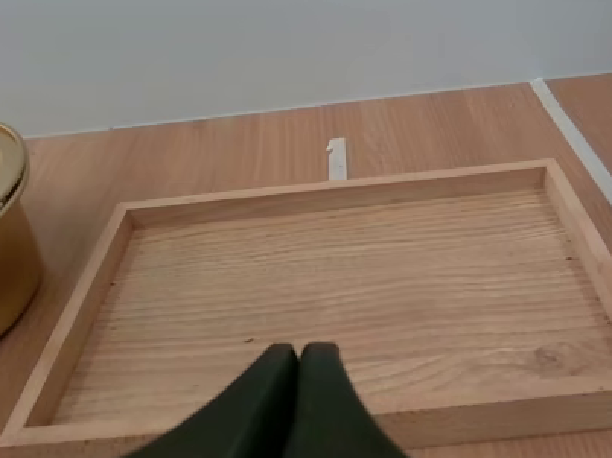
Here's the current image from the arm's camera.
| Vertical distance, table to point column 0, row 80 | 2.1 inches |
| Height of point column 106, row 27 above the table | 3.3 inches |
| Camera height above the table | 8.5 inches |
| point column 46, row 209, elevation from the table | 0.0 inches |
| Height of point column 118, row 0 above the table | 4.0 inches |
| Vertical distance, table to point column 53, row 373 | 0.8 inches |
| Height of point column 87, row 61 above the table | 2.3 inches |
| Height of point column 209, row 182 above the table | 0.0 inches |
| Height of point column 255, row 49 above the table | 2.1 inches |
